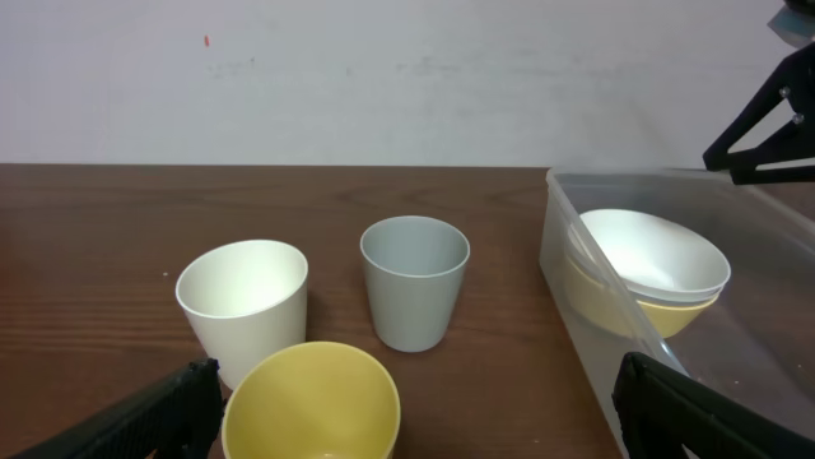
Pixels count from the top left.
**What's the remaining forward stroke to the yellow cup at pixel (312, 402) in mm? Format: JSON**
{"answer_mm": 90}

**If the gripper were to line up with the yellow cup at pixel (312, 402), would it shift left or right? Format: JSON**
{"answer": "left"}

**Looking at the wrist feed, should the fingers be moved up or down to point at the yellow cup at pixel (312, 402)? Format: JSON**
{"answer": "down"}

